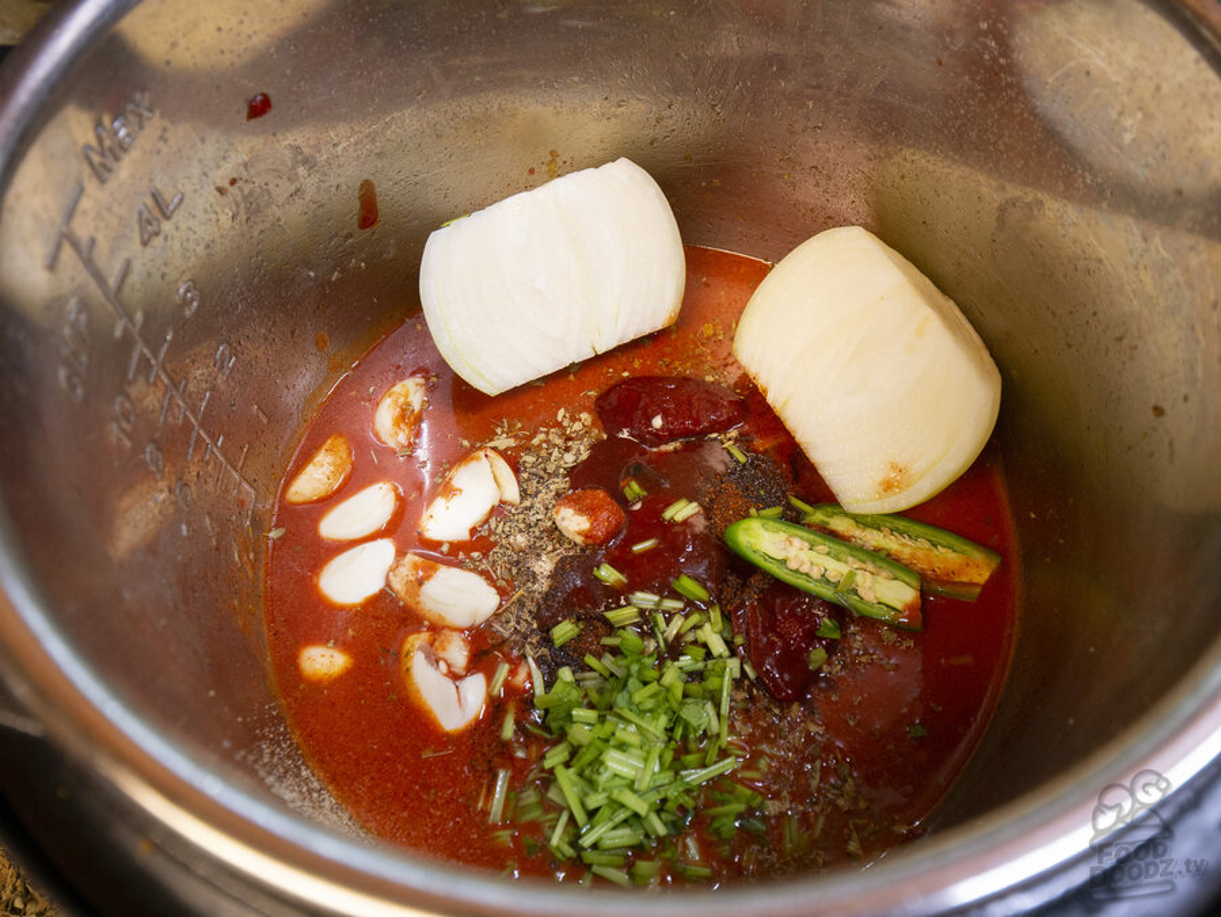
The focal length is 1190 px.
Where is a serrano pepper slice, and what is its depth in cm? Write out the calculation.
Pixel: (913, 548)
Edge pixels: (803, 508), (989, 575)
Span in the image = sqrt((989 - 803)^2 + (575 - 508)^2) = 198 px
True span ≈ 5.5 cm
Distance from the camera = focal length * true span / span in the image = 1190 * 5.5 / 198 = 33.1 cm
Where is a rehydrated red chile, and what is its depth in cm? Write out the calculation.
Pixel: (668, 408)
Edge pixels: (594, 408), (745, 408)
Span in the image = 745 - 594 = 151 px
True span ≈ 4.4 cm
Distance from the camera = focal length * true span / span in the image = 1190 * 4.4 / 151 = 34.7 cm
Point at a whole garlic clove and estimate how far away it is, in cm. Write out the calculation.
Pixel: (442, 592)
Edge pixels: (390, 573), (495, 611)
Span in the image = sqrt((495 - 390)^2 + (611 - 573)^2) = 112 px
True span ≈ 3.1 cm
Distance from the camera = focal length * true span / span in the image = 1190 * 3.1 / 112 = 32.9 cm
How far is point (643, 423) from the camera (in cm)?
34.3
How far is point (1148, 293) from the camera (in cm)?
29.2
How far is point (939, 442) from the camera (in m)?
0.329
